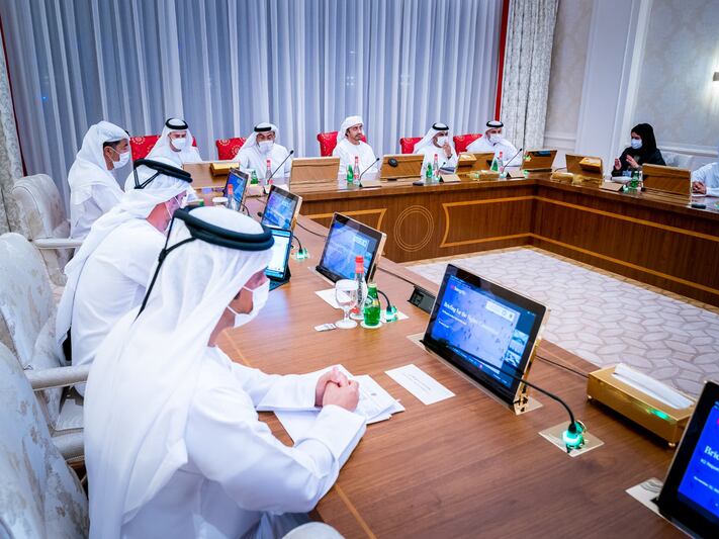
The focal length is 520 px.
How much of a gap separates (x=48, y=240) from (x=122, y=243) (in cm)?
156

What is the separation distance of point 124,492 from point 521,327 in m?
0.98

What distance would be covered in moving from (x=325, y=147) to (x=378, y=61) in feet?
5.73

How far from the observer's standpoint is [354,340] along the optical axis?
1.82 metres

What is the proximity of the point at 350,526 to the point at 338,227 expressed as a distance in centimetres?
156

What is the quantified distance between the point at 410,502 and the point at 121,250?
1370 mm

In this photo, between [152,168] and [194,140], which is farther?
[194,140]

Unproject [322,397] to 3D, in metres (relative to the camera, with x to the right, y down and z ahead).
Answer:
(-0.10, 0.34, 1.39)

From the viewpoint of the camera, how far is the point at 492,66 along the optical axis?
772 cm

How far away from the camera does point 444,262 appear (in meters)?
4.98

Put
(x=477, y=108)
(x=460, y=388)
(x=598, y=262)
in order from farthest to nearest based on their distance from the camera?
1. (x=477, y=108)
2. (x=598, y=262)
3. (x=460, y=388)

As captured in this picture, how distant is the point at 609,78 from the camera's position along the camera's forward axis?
6.92 metres

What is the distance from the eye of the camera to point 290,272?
253 cm

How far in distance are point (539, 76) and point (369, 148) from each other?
327 cm

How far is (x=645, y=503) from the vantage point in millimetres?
1065

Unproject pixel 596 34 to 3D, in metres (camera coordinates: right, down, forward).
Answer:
(3.20, -3.17, 7.01)

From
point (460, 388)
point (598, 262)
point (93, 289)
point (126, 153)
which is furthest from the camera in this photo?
point (598, 262)

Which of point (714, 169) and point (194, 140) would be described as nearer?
point (714, 169)

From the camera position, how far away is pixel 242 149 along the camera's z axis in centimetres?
561

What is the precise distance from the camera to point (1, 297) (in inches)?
65.2

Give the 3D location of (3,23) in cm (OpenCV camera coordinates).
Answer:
(-343, -237, 514)

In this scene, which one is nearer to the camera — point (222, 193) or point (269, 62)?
point (222, 193)

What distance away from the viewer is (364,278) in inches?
83.1
